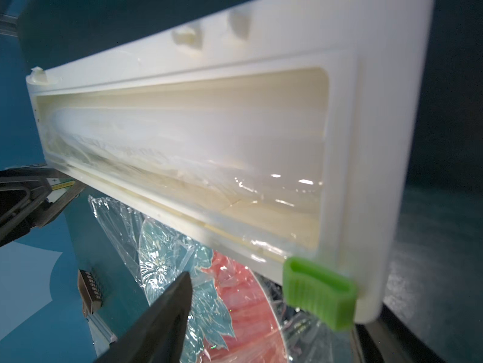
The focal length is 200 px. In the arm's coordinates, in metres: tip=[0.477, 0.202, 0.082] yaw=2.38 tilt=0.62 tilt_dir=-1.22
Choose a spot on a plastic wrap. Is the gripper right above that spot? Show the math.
Plastic wrap: at (242, 324)
Where the gripper would land: (312, 230)
Gap right in the picture ≈ -0.063 m
Gap up in the picture ≈ -0.109 m
Picture right, in the arm's axes = (cos(yaw), sin(yaw)) = (cos(2.38), sin(2.38)) = (-0.724, 0.690)
Picture up, in the arm's axes = (-sin(yaw), cos(yaw)) = (-0.690, -0.724)
Move = gap right · picture right + gap up · picture up = -0.063 · (-0.724, 0.690) + (-0.109) · (-0.690, -0.724) = (0.121, 0.035) m
Goal = tip + move = (0.477, 0.202) + (0.121, 0.035) = (0.598, 0.237) m
Distance to move = √(0.121² + 0.035²) = 0.126 m
Lined up (within 0.02 m)? 0.126 ≥ 0.02, so no
